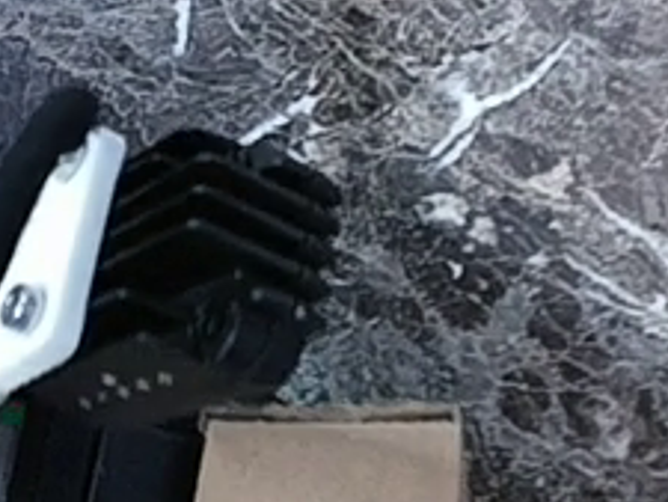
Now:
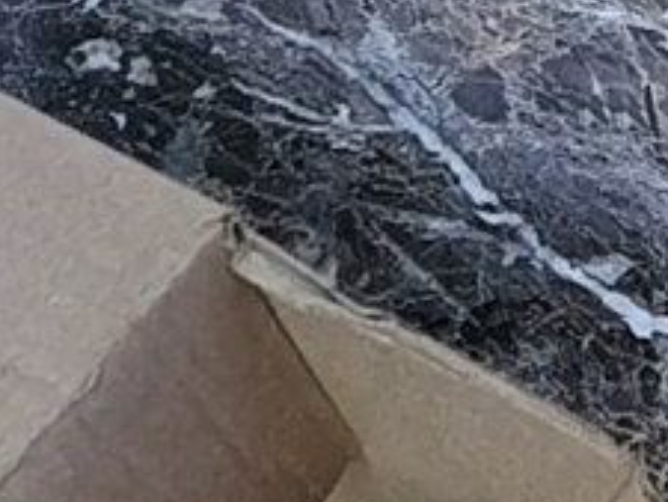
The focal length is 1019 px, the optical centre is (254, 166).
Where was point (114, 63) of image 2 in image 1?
[459, 218]
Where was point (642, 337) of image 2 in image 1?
out of view
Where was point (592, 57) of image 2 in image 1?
out of view
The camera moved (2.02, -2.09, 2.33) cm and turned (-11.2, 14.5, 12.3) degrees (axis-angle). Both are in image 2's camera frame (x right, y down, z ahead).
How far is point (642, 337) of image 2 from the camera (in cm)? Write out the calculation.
Match in image 1: out of view, so can't triangulate
Estimated depth ≈ 24.8 cm
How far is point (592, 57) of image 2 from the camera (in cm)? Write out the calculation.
Match in image 1: out of view, so can't triangulate
Estimated depth ≈ 28.1 cm
